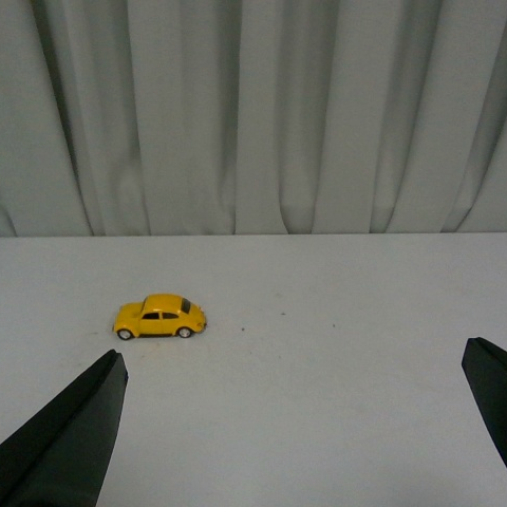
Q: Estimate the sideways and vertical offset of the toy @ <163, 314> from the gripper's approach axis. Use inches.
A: Left by 3.8 in, down by 8.4 in.
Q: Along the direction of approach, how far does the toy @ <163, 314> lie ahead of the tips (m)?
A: Roughly 0.292 m.
